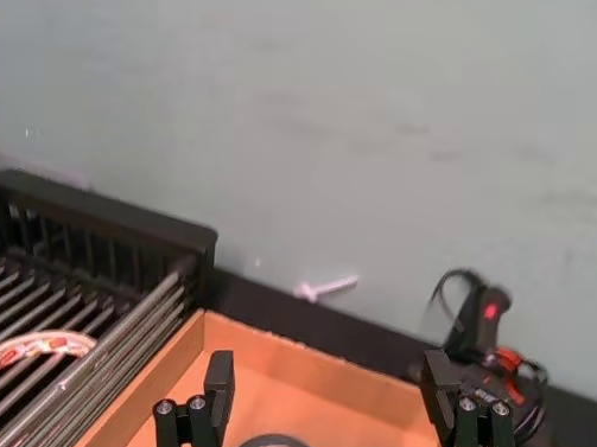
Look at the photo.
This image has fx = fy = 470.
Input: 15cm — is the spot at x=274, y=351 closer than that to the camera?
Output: Nope.
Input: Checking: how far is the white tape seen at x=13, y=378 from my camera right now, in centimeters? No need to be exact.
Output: 32
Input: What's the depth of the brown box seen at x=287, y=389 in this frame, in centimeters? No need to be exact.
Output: 35
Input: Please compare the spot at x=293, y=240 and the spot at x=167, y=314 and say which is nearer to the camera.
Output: spot at x=167, y=314
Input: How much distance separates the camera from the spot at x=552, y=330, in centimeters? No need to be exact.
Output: 38
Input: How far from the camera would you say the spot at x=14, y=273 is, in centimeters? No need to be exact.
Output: 41
